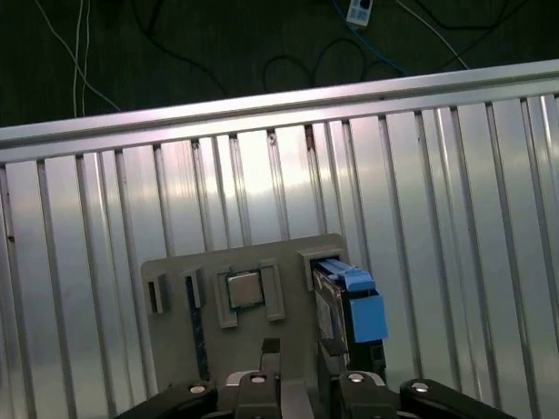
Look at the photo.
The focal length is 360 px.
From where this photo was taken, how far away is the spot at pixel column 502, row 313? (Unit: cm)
38.2 centimetres

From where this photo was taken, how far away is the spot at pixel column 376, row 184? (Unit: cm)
38.4 centimetres

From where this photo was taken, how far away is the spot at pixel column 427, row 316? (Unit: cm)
37.9 centimetres

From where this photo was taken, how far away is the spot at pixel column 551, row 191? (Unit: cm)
39.2 centimetres

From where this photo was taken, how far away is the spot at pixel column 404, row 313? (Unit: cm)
37.8 centimetres

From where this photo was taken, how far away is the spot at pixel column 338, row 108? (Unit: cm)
38.5 centimetres

